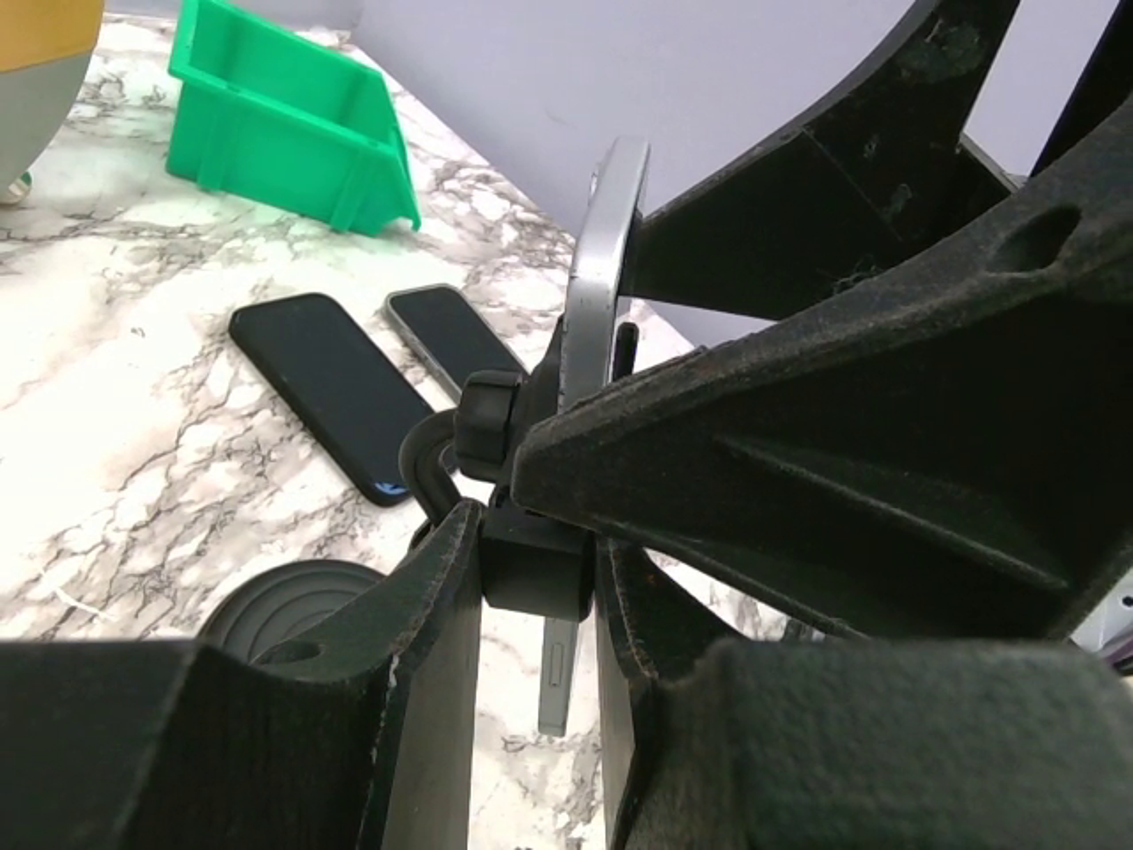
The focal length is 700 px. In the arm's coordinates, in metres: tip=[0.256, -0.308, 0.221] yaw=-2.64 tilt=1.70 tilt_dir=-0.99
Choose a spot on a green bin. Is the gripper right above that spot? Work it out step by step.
Green bin: at (285, 124)
Spot straight below the gripper: (280, 824)
Error right in the image ≈ -0.138 m
Error up in the image ≈ 0.374 m
Image right, in the arm's axes = (cos(yaw), sin(yaw)) = (cos(-2.64), sin(-2.64)) = (-0.877, -0.481)
Image up, in the arm's axes = (-sin(yaw), cos(yaw)) = (0.481, -0.877)
Move = error right × image right + error up × image up = -0.138 × (-0.877, -0.481) + 0.374 × (0.481, -0.877) = (0.301, -0.262) m
New position = tip + move = (0.256, -0.308) + (0.301, -0.262) = (0.557, -0.570) m
Distance to move = √(0.301² + (-0.262)²) = 0.399 m
Lined up (within 0.02 m)? 0.399 ≥ 0.02, so no
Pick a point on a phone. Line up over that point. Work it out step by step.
Phone: at (305, 344)
Spot straight below the gripper: (280, 824)
Error right in the image ≈ -0.070 m (as if seen from straight overhead; perspective puts the point's pixel right of the landing spot)
Error up in the image ≈ 0.249 m
Image right, in the arm's axes = (cos(yaw), sin(yaw)) = (cos(-2.64), sin(-2.64)) = (-0.877, -0.481)
Image up, in the arm's axes = (-sin(yaw), cos(yaw)) = (0.481, -0.877)
Move = error right × image right + error up × image up = -0.070 × (-0.877, -0.481) + 0.249 × (0.481, -0.877) = (0.181, -0.185) m
New position = tip + move = (0.256, -0.308) + (0.181, -0.185) = (0.437, -0.493) m
Distance to move = √(0.181² + (-0.185)²) = 0.259 m
Lined up before the move (within 0.02 m)? 0.259 ≥ 0.02, so no
